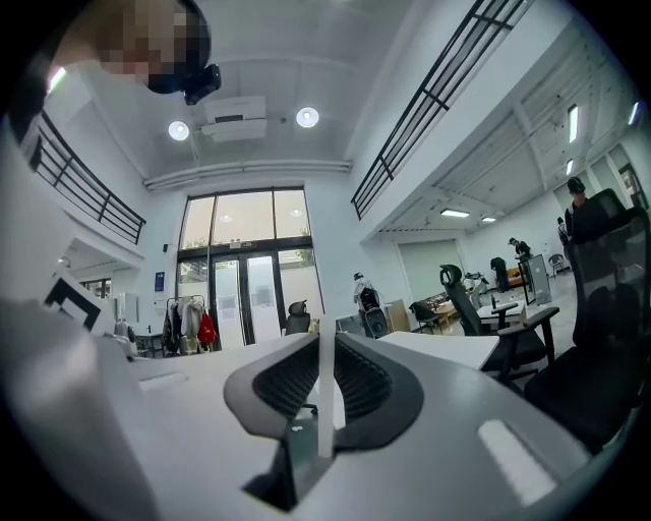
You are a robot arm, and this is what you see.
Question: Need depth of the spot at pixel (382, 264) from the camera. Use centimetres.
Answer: I'd say 378.9 centimetres.

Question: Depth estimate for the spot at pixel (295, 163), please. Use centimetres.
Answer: Depth: 372.1 centimetres.

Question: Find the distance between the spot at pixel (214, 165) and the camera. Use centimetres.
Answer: I'd say 313.6 centimetres.

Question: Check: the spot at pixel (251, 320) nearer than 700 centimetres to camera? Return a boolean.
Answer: true

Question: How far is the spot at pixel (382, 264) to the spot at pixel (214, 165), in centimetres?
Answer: Roughly 515.6 centimetres.

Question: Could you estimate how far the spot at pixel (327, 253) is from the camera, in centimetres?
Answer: 367.4 centimetres from the camera.

